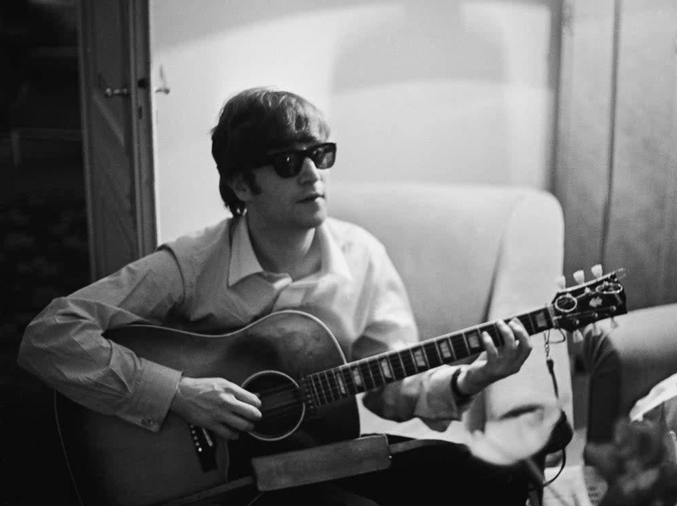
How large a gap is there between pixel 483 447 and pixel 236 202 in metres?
0.73

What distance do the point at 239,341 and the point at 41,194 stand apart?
3.75m

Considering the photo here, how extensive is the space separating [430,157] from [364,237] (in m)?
0.66

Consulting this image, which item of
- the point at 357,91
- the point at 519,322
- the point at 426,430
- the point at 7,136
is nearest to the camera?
the point at 519,322

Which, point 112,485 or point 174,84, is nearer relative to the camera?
point 112,485

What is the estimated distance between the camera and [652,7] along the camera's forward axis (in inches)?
96.4

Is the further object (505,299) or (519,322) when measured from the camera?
(505,299)

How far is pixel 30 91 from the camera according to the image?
698 centimetres

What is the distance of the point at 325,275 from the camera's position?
2055mm

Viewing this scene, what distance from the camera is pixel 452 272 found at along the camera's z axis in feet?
7.49

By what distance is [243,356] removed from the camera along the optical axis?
1.92 meters

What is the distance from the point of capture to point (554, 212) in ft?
7.50

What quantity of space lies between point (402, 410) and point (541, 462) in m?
0.31

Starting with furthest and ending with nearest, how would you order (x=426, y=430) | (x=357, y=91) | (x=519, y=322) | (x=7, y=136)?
(x=7, y=136)
(x=357, y=91)
(x=426, y=430)
(x=519, y=322)

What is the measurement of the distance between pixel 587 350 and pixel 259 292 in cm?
71

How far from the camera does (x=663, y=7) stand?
2.43 meters

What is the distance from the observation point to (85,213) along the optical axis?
16.5 feet

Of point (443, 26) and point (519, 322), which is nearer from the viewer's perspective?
point (519, 322)

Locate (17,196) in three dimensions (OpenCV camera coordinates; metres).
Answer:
(-1.74, -0.30, 5.27)

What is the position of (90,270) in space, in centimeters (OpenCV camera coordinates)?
(-99, 7, 387)

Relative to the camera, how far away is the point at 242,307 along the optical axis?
2008mm

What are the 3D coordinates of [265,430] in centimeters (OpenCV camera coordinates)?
(-14, 35, 190)

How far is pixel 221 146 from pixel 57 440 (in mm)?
1118
